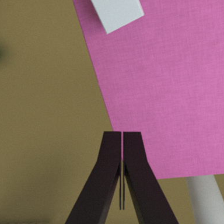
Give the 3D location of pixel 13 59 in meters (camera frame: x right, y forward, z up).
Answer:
(-0.640, 1.314, 0.340)

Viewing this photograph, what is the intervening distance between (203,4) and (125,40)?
12.0 cm

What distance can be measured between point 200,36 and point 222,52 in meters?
0.043

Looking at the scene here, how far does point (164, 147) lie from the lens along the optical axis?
1.283 ft

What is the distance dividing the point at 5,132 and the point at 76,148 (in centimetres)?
58.5

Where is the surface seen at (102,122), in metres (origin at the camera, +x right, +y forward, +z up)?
(-0.064, 1.427, -0.078)

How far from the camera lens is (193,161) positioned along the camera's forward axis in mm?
395

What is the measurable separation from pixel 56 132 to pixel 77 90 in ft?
1.327

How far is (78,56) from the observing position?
1233 mm

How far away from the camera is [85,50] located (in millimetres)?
1206

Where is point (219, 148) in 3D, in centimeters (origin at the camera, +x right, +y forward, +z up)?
(20.6, 37.2, -7.0)

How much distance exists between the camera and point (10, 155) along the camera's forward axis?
1.734 meters

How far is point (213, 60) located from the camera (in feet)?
0.990

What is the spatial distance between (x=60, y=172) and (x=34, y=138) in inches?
14.98

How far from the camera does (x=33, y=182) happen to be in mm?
1855

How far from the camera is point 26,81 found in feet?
4.510

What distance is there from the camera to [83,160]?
162.7 centimetres
